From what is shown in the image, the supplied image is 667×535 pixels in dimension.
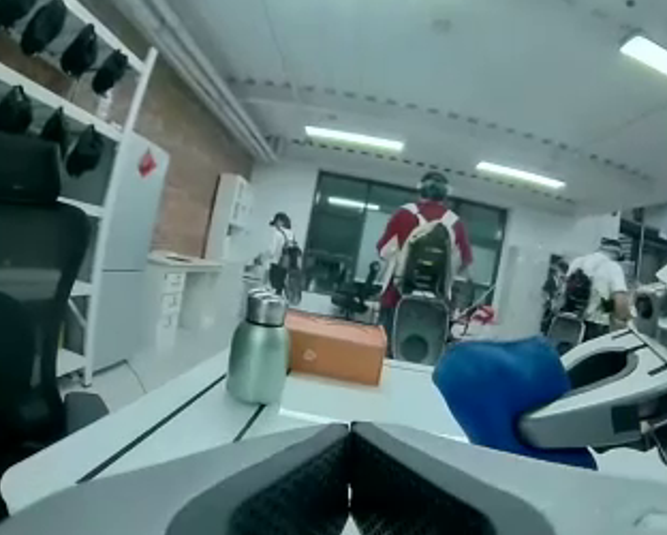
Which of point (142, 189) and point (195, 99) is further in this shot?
point (195, 99)

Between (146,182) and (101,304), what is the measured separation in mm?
814

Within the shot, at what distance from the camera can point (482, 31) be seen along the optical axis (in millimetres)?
1966

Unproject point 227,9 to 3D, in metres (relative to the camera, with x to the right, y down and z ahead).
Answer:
(-0.930, -2.195, 2.268)

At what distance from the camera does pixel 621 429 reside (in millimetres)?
136

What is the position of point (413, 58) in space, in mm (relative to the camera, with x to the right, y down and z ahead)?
(702, -1870, 2538)

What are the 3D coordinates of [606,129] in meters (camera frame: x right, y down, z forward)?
(2.831, -1.439, 2.583)

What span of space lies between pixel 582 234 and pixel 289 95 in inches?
198.66

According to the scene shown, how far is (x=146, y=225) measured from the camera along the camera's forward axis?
2019 mm

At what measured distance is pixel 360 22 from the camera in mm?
2223

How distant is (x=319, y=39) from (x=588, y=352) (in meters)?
3.166

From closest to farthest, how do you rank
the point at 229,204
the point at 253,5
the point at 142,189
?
the point at 142,189 < the point at 253,5 < the point at 229,204

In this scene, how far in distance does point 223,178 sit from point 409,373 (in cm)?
410.8

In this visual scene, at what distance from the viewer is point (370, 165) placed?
15.799ft

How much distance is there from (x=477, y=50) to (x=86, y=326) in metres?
3.354

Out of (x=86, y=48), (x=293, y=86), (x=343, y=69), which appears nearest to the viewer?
(x=86, y=48)

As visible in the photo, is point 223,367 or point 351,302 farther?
point 351,302

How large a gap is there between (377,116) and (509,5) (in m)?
1.971

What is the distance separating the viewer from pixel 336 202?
15.742ft

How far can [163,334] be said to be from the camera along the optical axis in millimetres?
2525

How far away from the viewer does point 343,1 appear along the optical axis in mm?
2007

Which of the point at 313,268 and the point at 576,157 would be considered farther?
the point at 313,268

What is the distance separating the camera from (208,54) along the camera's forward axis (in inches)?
118.84
